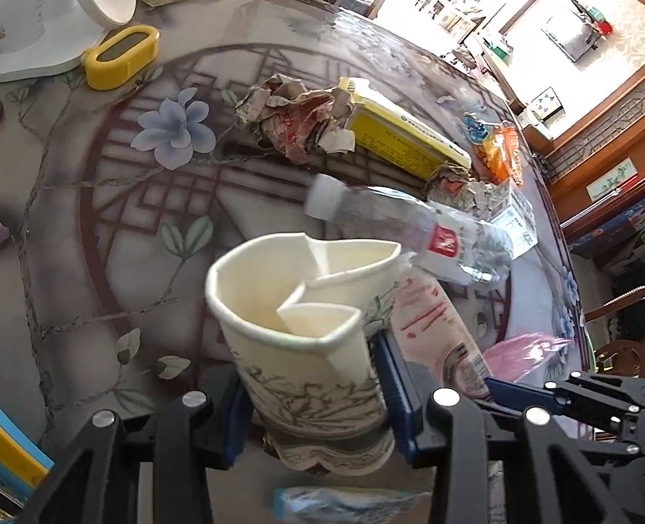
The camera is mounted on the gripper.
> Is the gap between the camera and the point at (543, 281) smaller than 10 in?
no
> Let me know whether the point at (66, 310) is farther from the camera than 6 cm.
yes
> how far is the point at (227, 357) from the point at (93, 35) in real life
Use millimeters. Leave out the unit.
336
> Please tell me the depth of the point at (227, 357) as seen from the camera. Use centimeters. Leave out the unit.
17.6
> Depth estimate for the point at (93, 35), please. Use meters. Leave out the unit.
0.194
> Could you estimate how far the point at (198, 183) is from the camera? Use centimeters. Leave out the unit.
21.2
